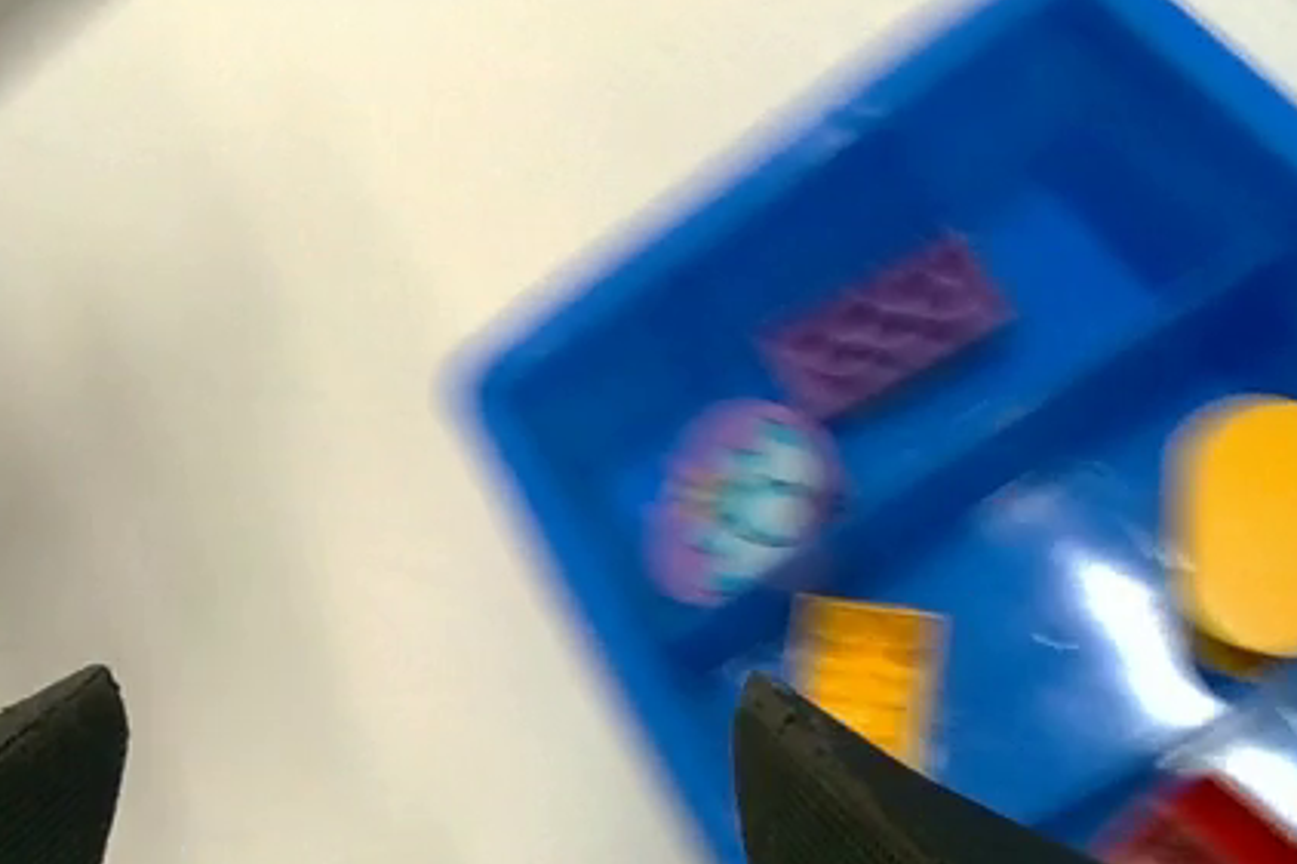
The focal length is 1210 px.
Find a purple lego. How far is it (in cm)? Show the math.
Position in the image: (929, 302)
Edge pixels: (785, 383), (989, 275)
Size in the image = √((989 − 785)² + (383 − 275)²) = 231 px
True size ≈ 6.4 cm
Depth = focal length × true size ÷ size in the image = 1210 × 6.4 ÷ 231 = 33.5 cm
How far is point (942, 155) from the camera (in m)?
0.33
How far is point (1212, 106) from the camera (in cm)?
27.7
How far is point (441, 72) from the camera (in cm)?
50.3
